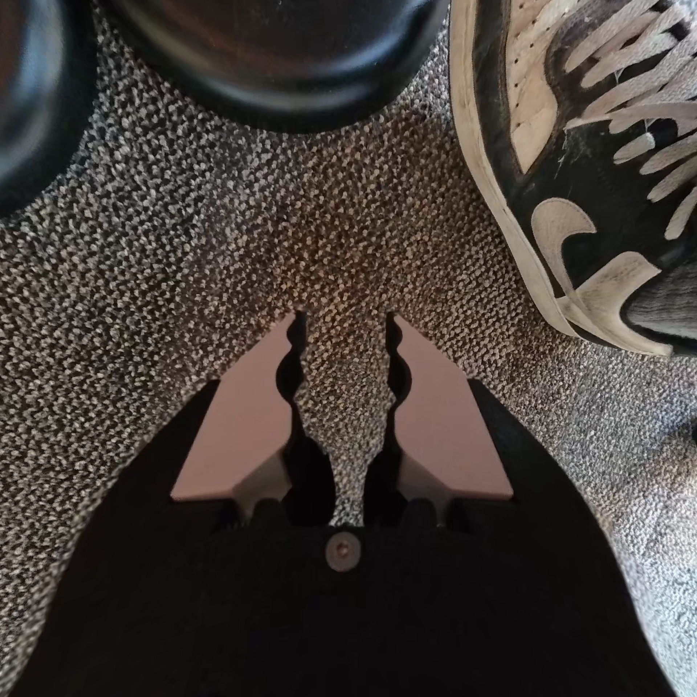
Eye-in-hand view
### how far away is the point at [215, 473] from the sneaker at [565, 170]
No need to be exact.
It's about 0.24 m.

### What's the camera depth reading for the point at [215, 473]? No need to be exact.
Its depth is about 0.07 m.

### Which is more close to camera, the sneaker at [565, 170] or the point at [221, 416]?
It's the point at [221, 416].

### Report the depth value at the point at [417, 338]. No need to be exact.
Its depth is about 0.12 m.

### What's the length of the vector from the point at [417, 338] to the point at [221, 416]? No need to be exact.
Approximately 0.07 m.

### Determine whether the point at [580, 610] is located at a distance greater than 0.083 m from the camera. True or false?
False.

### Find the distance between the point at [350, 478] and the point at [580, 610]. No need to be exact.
roughly 0.22 m

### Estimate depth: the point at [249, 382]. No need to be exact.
Roughly 0.09 m from the viewpoint.

